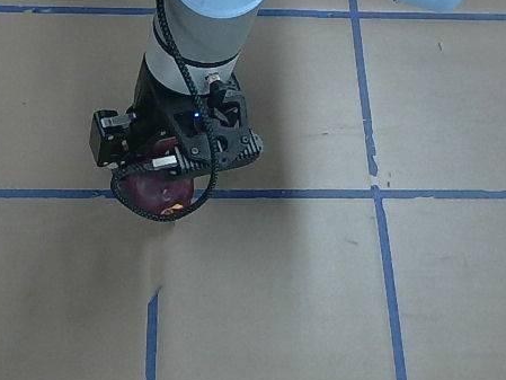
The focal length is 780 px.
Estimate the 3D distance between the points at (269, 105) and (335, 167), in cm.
10.3
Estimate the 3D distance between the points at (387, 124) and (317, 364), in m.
0.284
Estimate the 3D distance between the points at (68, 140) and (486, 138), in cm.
47.8
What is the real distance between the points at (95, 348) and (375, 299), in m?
0.287
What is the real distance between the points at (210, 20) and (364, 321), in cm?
39.9
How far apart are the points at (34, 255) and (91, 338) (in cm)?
10.6
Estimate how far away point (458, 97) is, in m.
0.932
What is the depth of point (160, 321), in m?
0.783
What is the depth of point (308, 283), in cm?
81.1
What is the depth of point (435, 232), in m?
0.845
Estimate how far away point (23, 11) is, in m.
0.962
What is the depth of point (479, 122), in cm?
91.5
